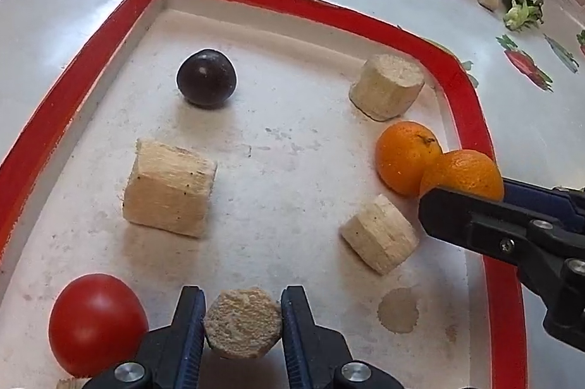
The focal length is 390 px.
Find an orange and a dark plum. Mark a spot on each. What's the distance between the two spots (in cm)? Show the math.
Orange: at (463, 172), depth ≈ 12.9 cm
Dark plum: at (205, 79), depth ≈ 17.3 cm
Offset across the image ≈ 10.9 cm
Depth offset = 17.3 - 12.9 = 4.4 cm
Total distance = sqrt(offset across the image^2 + depth offset^2) = sqrt(10.9^2 + 4.4^2) = 11.8 cm
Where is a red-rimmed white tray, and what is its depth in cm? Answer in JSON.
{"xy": [470, 100], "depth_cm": 20.3}
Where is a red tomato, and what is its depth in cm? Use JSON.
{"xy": [97, 324], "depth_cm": 10.2}
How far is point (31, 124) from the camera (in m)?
0.13
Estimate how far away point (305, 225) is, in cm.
16.2
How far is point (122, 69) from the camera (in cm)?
19.4
